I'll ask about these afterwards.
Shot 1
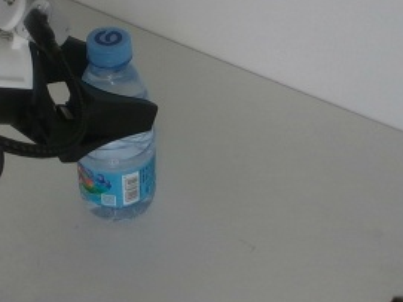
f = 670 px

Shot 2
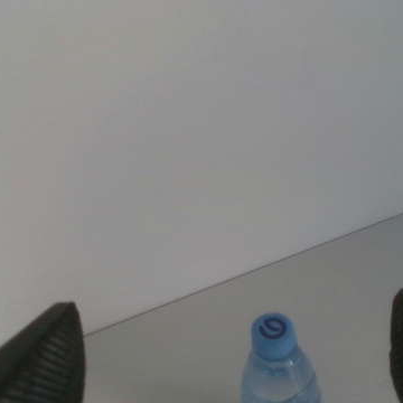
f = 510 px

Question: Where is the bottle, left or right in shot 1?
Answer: left

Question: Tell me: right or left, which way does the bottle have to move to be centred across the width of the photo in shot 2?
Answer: left

